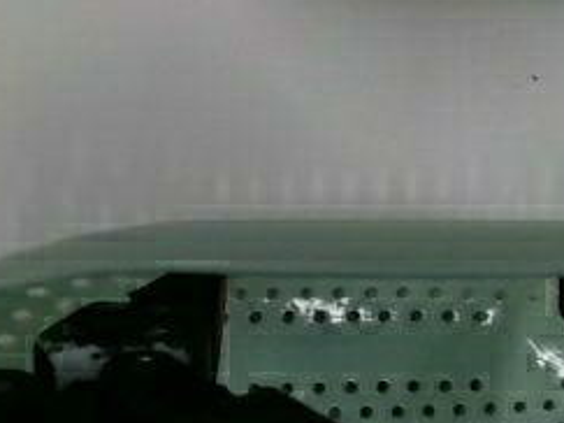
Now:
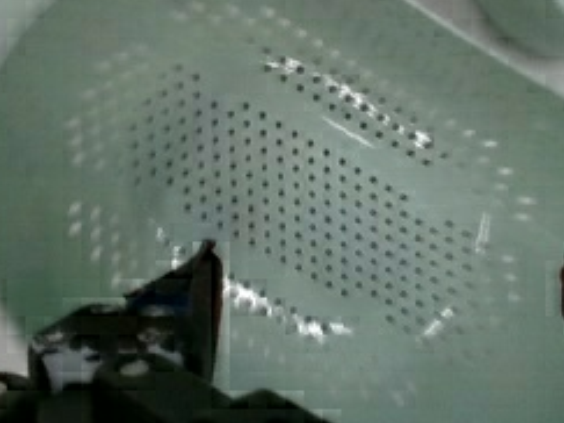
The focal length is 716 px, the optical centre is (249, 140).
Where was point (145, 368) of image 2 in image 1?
on the gripper
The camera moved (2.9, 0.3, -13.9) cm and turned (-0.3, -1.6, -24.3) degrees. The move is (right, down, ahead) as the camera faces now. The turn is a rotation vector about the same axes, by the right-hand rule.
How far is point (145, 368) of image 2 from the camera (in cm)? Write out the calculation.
Match in image 1: it moves with the camera, so can't triangulate
Depth ≈ 10.2 cm
